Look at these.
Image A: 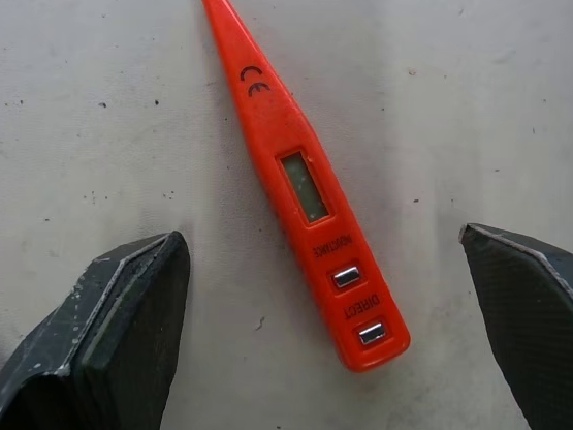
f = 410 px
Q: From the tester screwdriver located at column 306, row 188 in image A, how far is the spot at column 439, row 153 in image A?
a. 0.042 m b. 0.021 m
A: a
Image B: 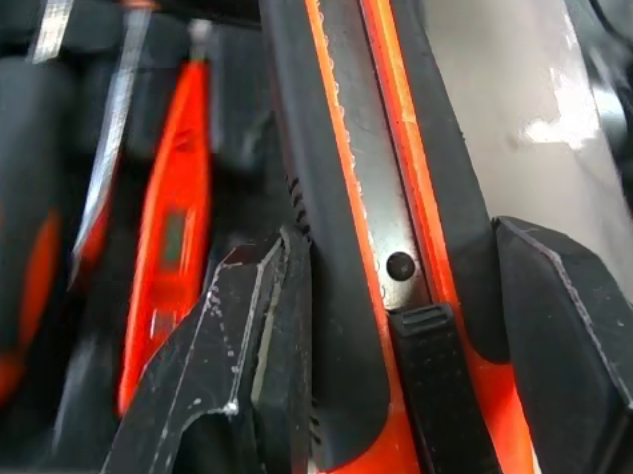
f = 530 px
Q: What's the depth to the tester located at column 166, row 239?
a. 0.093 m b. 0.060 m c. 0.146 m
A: c
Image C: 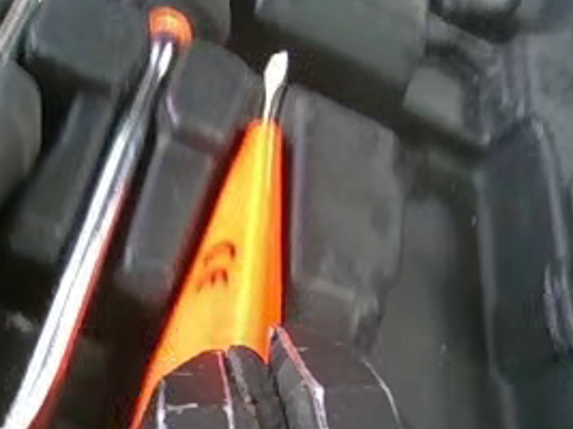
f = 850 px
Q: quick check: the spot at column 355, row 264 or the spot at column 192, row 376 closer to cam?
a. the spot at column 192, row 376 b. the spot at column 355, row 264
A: a
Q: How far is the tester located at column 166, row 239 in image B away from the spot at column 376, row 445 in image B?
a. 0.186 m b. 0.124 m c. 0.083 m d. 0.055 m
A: c
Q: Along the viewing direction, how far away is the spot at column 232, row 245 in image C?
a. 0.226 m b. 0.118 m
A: b
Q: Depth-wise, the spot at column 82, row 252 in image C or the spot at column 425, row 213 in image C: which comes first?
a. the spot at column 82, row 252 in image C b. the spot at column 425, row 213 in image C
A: a
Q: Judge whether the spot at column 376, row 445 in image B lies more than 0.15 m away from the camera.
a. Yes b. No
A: b
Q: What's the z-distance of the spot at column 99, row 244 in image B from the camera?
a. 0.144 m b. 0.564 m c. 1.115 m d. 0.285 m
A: a
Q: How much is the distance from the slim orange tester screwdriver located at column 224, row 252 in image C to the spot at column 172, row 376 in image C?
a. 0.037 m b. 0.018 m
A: a
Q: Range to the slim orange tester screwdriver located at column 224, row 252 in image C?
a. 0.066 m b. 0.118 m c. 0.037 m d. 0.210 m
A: b
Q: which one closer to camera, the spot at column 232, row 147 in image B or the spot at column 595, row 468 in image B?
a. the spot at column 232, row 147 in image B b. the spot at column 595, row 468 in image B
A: b
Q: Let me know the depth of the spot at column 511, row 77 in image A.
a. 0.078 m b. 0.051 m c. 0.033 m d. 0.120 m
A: d
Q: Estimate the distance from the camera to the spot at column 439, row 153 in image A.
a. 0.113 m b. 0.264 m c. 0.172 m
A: a
